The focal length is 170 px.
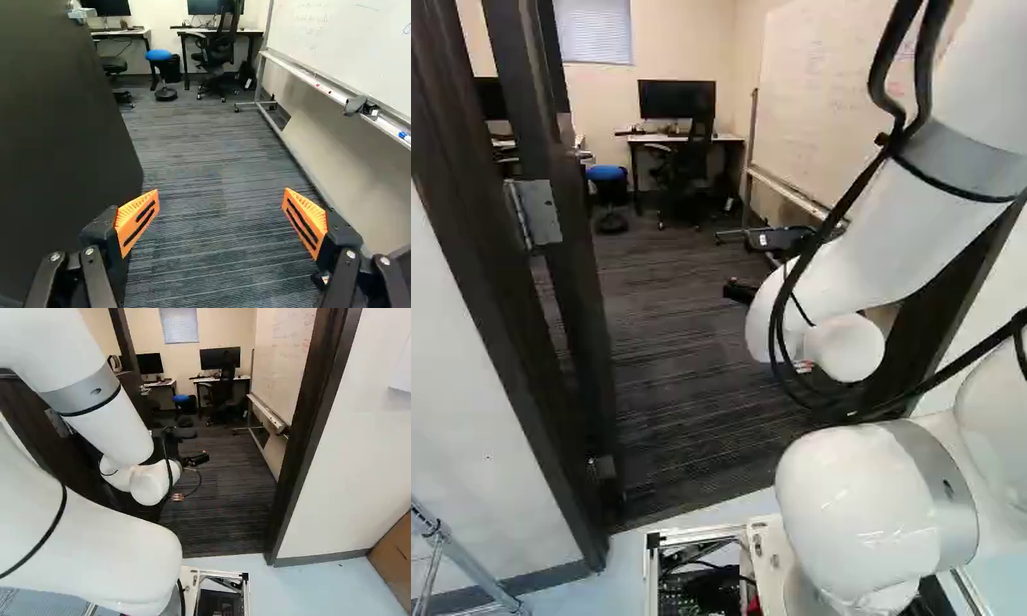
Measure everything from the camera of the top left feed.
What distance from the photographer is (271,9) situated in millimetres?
1510

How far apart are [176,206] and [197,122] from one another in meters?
1.116

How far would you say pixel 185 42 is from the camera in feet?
9.258

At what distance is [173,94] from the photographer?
2.472 metres

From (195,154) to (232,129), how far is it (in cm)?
57.8

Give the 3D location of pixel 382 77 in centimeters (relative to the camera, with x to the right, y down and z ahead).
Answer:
(73.3, -31.9, 63.0)

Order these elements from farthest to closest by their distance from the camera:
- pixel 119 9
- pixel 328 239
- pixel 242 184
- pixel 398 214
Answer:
pixel 119 9 → pixel 242 184 → pixel 398 214 → pixel 328 239

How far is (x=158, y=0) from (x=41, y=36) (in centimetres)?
277.9

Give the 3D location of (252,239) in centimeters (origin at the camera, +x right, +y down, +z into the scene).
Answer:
(27.7, 50.7, 96.3)

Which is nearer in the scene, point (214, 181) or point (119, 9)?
point (214, 181)

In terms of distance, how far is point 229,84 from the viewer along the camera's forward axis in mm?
2929

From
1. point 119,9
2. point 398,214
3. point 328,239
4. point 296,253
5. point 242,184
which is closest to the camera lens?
point 328,239

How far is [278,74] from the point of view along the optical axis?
6.815ft

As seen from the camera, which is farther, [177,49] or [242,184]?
[177,49]

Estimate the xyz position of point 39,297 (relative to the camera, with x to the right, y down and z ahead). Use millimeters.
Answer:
(-81, 70, 82)

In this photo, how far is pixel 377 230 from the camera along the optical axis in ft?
2.581

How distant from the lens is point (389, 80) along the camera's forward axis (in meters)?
0.607

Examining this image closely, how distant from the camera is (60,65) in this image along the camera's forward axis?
0.518m

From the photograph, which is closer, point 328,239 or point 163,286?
point 328,239

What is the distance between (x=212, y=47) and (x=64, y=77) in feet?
6.394

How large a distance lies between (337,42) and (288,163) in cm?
89.6

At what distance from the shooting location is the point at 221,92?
249.8 cm

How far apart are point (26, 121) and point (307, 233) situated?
0.561 metres
